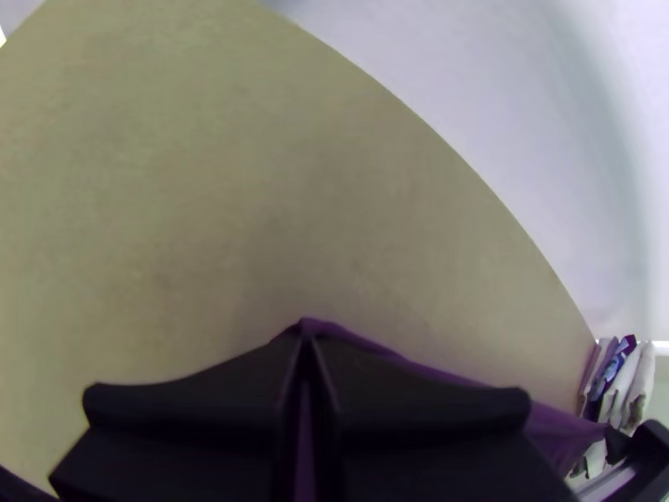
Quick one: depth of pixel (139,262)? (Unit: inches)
5.3 in
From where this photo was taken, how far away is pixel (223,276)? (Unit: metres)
0.156 m
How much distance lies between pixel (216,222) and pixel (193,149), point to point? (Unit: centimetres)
4.2 cm
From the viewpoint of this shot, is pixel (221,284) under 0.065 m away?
no
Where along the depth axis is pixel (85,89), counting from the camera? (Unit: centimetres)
12.0 cm
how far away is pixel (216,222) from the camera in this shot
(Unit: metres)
0.156 m
